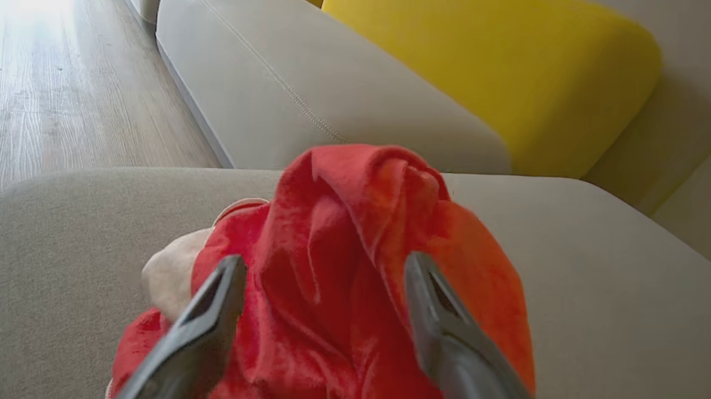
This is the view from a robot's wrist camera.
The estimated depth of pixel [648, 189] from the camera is 99.1 cm.
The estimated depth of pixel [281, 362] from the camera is 13.8 cm.
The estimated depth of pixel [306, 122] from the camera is 66.1 cm.
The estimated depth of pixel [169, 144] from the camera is 102.9 cm.
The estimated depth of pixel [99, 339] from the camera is 22.1 cm.
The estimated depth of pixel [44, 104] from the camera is 97.2 cm.
